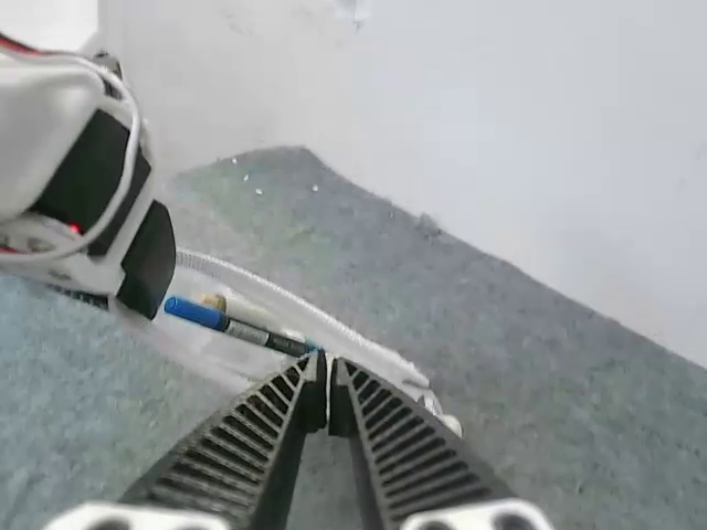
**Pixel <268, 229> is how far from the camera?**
I'd say 53.7 centimetres.

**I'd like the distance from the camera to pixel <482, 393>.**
Roughly 37.0 centimetres from the viewpoint.

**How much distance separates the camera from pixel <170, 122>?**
100.0 centimetres from the camera.

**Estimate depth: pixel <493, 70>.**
Its depth is about 46.8 centimetres.

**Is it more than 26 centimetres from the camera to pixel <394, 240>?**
yes

